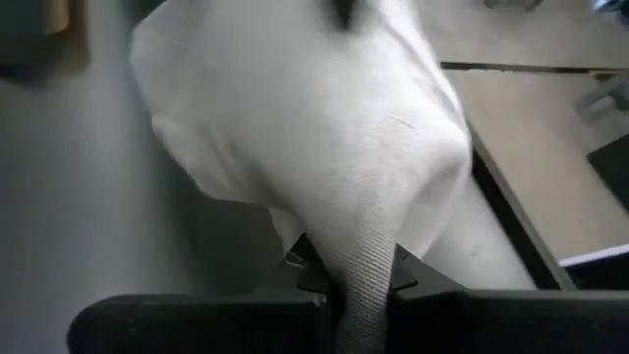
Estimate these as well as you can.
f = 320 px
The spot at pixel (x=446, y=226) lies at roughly 370 mm from the camera.
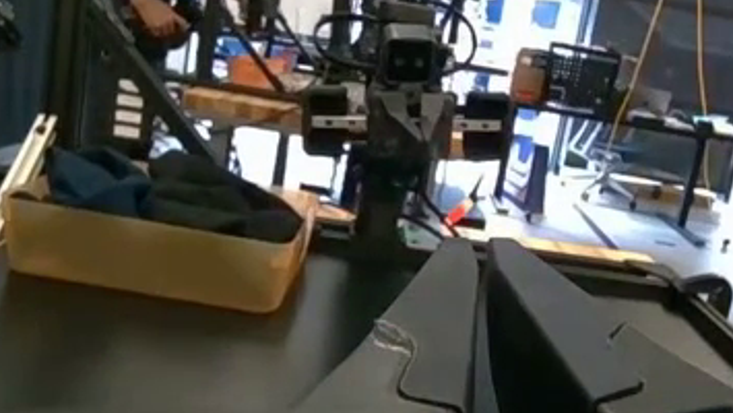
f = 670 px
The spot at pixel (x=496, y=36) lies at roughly 4414 mm from the camera.
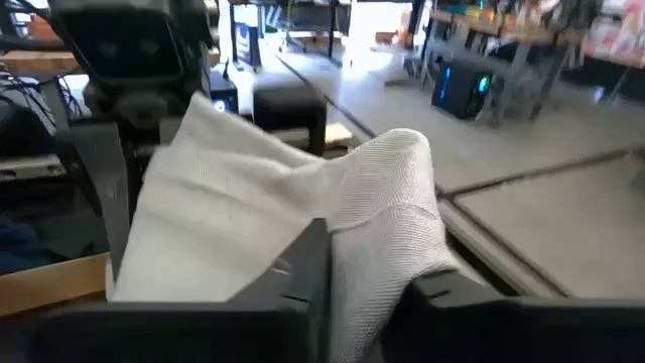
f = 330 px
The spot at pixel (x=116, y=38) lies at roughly 147 mm from the camera.
